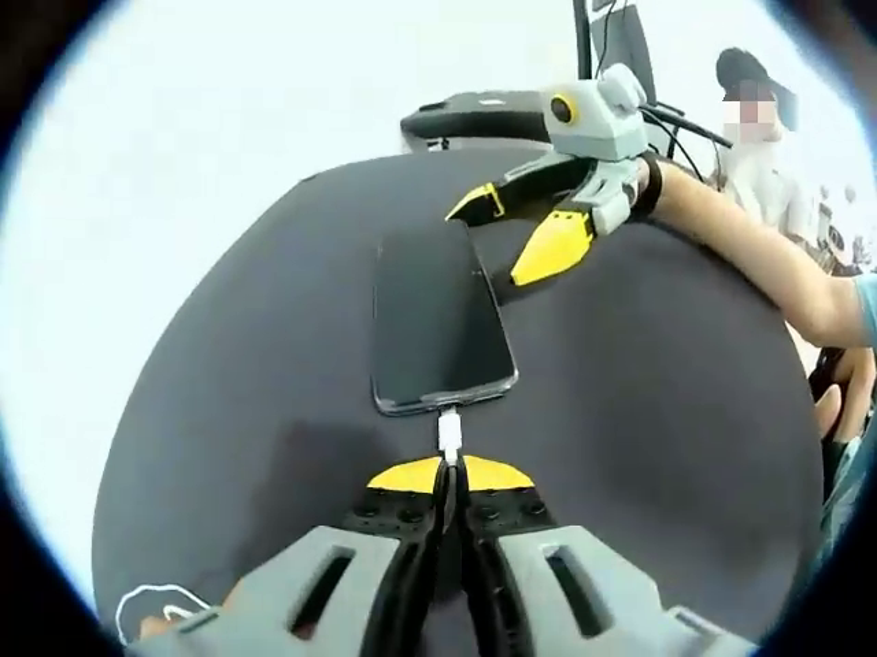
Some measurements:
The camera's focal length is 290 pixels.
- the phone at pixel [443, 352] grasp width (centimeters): 7.7
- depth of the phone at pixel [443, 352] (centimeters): 15.9
